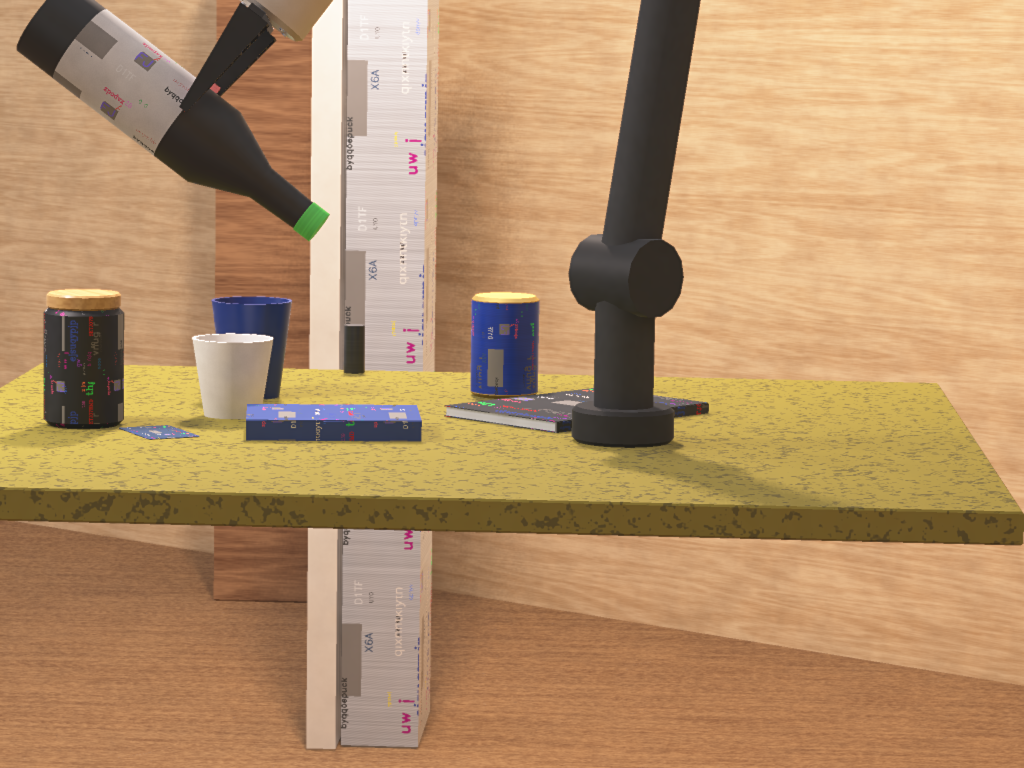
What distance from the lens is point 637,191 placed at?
10.282 ft

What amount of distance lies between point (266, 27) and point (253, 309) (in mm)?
724

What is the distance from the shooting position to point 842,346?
19.189ft

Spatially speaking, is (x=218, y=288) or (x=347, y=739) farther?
(x=218, y=288)

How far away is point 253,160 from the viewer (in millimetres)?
2758

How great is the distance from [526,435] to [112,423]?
0.415 metres

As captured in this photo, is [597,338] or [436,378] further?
[436,378]

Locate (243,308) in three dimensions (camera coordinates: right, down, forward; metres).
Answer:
(-0.287, -0.081, 3.423)

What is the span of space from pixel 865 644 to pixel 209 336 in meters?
2.764

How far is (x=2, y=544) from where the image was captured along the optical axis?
692.2 cm

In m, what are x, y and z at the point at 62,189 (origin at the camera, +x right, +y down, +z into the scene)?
(-0.986, -0.427, 7.033)

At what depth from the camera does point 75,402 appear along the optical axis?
3.193 meters

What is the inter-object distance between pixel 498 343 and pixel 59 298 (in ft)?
1.716

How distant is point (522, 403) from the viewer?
3.365 metres

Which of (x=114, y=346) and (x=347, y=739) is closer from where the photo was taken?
(x=114, y=346)

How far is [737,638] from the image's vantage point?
6.047 meters

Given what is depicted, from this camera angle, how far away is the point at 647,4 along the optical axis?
123.88 inches
